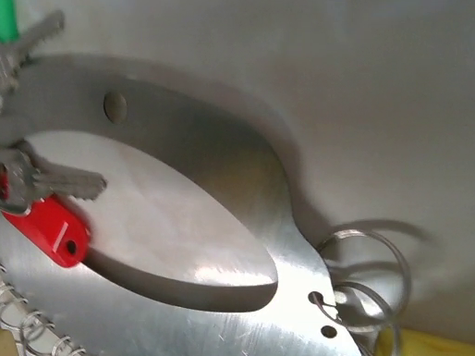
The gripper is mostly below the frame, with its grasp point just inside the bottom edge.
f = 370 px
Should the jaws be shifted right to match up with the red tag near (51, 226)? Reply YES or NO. NO
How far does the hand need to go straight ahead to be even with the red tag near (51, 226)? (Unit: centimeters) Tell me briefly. 5.1 cm along the approach axis.
